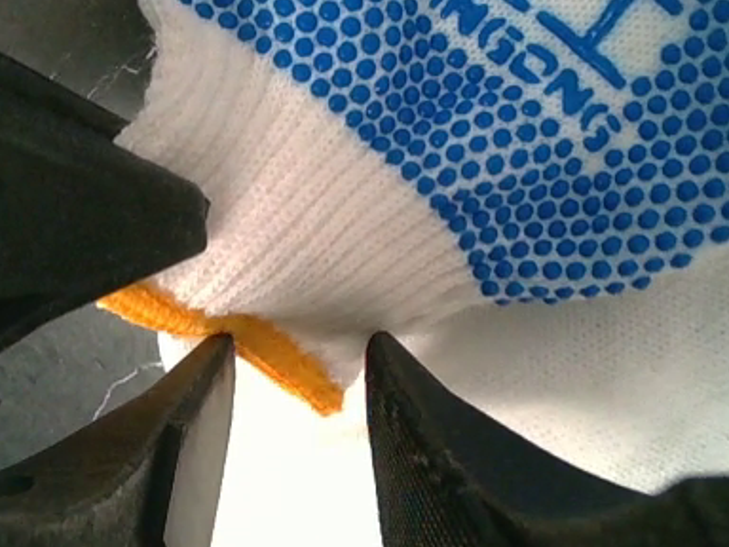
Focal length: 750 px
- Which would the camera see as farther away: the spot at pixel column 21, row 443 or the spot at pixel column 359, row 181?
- the spot at pixel column 21, row 443
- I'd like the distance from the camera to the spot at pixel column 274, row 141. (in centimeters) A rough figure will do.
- roughly 13 cm
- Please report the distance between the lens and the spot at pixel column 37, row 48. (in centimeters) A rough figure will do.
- roughly 16 cm
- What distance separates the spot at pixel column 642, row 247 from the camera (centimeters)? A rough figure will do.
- roughly 13 cm
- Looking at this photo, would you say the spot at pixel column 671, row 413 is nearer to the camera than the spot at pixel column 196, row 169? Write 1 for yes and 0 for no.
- 0
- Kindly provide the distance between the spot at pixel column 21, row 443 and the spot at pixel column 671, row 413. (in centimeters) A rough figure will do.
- roughly 17 cm
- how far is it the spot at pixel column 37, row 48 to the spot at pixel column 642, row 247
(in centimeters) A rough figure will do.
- roughly 13 cm
